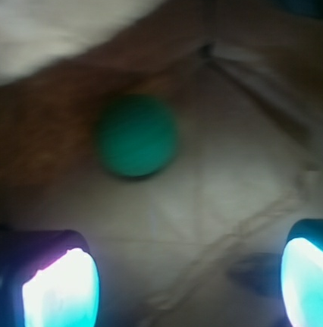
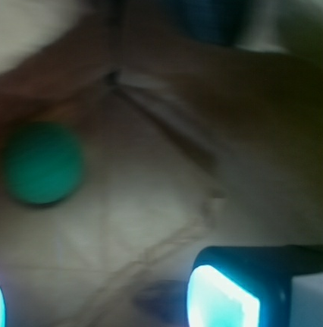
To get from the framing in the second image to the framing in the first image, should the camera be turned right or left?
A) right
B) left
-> B
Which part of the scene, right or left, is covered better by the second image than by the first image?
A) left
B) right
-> B
